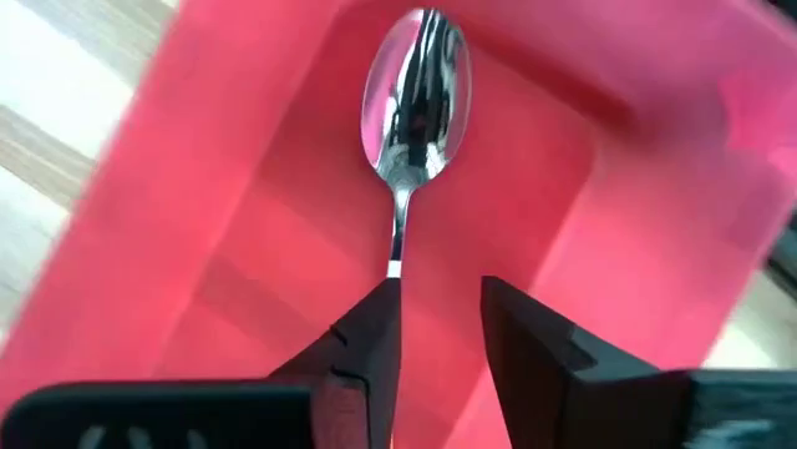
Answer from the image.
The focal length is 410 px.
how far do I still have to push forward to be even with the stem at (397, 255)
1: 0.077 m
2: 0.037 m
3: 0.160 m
2
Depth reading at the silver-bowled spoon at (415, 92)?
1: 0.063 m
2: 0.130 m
2
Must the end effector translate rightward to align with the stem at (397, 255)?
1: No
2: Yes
1
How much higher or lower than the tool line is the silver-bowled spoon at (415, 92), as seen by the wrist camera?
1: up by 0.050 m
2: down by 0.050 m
1
